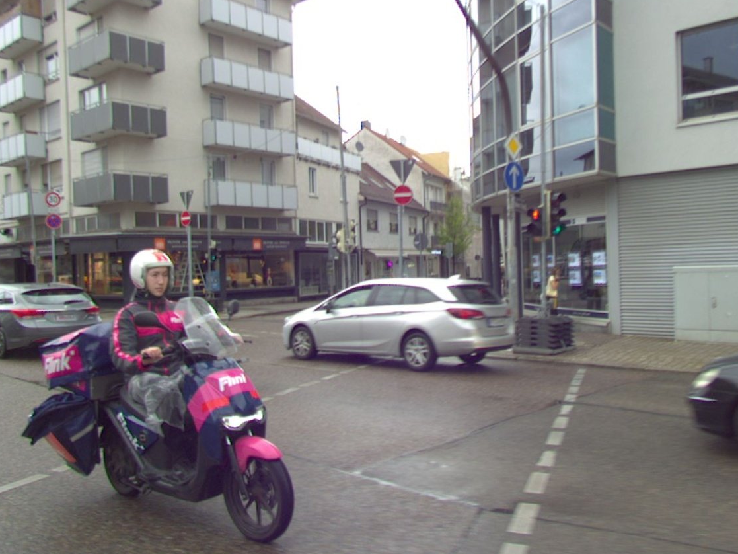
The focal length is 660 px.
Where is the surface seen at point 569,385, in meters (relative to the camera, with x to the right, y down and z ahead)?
(2.81, 1.48, 9.21)

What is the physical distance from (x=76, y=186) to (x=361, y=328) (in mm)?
22062

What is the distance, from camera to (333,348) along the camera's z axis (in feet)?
38.4

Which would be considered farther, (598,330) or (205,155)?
(205,155)

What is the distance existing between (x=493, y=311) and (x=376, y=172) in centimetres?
4691

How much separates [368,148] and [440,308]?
155 ft

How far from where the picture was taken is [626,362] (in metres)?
11.6

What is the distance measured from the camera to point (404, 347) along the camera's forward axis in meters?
10.7

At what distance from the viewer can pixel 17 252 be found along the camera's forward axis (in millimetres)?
30122

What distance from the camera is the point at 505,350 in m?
9.79

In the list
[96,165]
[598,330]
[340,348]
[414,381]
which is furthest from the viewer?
[96,165]

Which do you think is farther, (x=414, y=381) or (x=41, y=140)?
(x=41, y=140)

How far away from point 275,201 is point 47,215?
37.0 ft

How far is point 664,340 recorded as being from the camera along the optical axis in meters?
13.8

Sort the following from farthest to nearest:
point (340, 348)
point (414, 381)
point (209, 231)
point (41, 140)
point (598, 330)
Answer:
1. point (41, 140)
2. point (209, 231)
3. point (598, 330)
4. point (340, 348)
5. point (414, 381)

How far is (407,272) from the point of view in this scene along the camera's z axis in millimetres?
51118

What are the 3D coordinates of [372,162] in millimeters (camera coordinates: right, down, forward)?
(314, -9509, 56141)

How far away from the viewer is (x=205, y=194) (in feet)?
102

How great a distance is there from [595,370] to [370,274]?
38787 mm

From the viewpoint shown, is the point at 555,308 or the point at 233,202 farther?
the point at 233,202

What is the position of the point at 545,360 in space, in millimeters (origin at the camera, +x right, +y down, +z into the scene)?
(3245, 1497, 12104)

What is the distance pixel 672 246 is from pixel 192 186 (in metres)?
22.6

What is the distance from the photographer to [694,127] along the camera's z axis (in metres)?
13.2
